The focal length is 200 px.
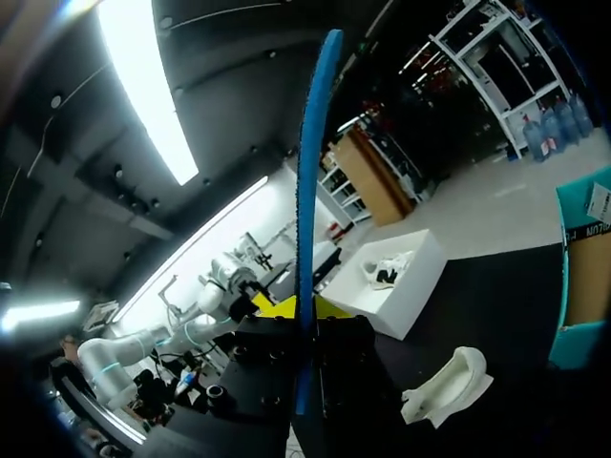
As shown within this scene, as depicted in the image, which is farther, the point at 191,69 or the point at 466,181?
the point at 466,181

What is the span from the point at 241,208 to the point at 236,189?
0.510m

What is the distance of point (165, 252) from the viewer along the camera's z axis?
408.8 cm

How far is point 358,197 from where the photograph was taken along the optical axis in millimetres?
4695

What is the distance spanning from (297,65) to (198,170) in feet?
8.633

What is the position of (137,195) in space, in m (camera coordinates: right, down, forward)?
(-2.920, -0.515, 2.565)

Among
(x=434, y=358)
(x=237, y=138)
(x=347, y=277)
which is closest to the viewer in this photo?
(x=434, y=358)

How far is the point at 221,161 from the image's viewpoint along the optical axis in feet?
13.847

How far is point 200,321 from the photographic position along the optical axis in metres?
0.588

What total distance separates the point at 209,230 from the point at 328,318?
5058 millimetres

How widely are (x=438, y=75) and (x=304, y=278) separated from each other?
4001mm

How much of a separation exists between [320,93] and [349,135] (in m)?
3.491

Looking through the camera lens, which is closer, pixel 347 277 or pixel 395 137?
pixel 347 277

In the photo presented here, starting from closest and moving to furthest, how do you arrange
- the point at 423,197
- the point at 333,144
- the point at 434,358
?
the point at 434,358, the point at 423,197, the point at 333,144

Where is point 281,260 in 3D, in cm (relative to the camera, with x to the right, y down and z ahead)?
(-54.7, 76.5, 422.8)

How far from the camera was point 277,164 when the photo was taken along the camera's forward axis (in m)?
5.282

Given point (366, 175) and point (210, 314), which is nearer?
point (210, 314)

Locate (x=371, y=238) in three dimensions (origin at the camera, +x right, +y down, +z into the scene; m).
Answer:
(1.232, 0.250, 3.701)

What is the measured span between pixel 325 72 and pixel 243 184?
522.9 cm

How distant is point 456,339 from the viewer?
11.75 inches

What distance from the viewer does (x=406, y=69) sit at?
2522 millimetres

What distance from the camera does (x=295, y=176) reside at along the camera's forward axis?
17.681ft

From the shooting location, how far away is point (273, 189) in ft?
16.945
